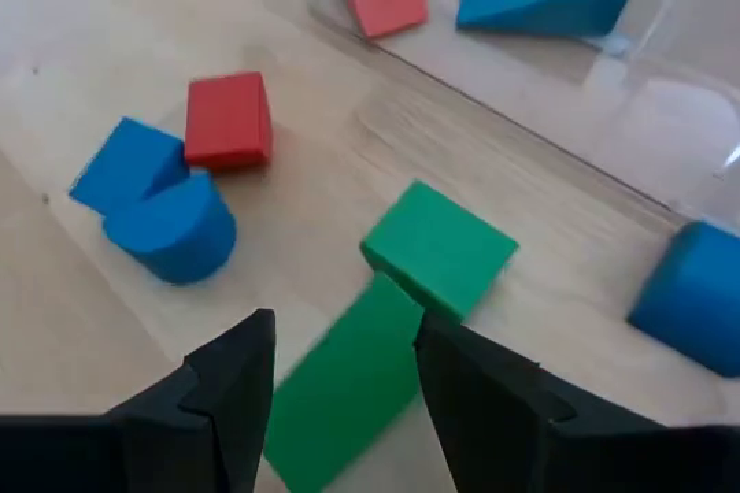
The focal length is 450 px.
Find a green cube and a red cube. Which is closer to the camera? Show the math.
Green cube: at (437, 252), depth: about 13.2 cm
Red cube: at (228, 122), depth: about 16.7 cm
Depths: 13.2 < 16.7
Answer: green cube
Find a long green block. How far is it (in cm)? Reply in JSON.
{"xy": [347, 370], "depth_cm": 12.8}
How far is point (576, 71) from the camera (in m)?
0.178
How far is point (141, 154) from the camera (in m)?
0.164
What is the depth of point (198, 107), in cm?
17.1
